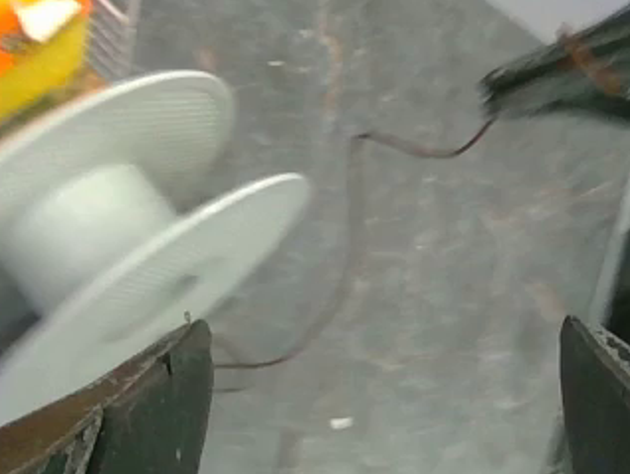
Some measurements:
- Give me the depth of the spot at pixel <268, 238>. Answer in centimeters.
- Approximately 42.7 cm.
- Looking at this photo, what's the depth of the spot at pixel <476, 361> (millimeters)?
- 559 mm or so.
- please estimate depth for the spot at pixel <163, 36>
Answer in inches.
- About 23.5 in.
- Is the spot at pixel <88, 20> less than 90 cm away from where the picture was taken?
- Yes
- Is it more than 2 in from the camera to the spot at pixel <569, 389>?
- Yes
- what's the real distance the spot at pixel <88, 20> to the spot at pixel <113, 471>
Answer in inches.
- About 16.7 in apart.
